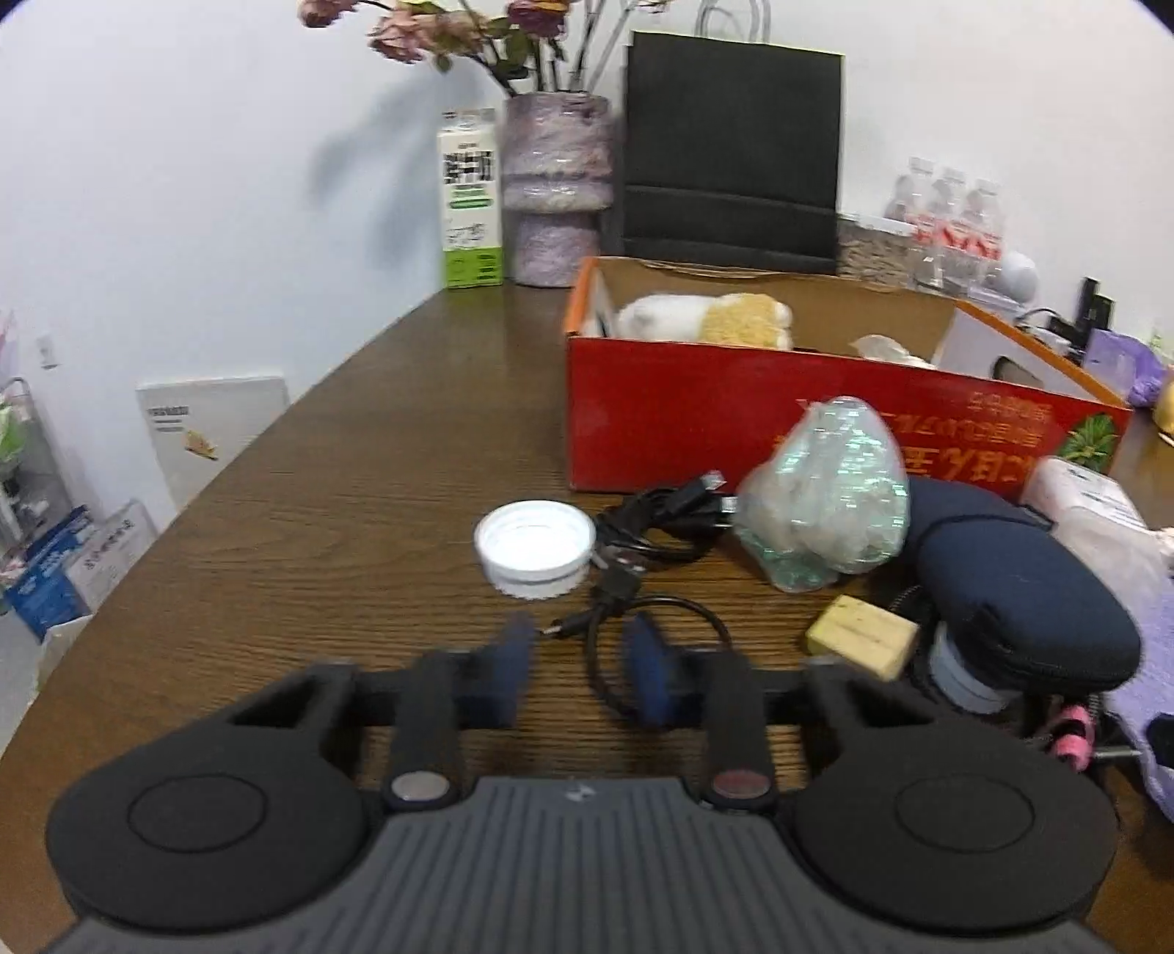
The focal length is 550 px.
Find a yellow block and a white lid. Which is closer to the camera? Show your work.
Yellow block: at (862, 644), depth ≈ 14.8 cm
White lid: at (533, 547), depth ≈ 19.0 cm
Depths: 14.8 < 19.0
Closer to the camera: yellow block
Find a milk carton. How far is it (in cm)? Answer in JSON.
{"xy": [469, 210], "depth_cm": 59.5}
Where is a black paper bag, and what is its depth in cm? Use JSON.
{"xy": [730, 155], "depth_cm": 52.6}
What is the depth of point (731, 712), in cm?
7.9
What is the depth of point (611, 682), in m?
0.160
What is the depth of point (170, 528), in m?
0.222
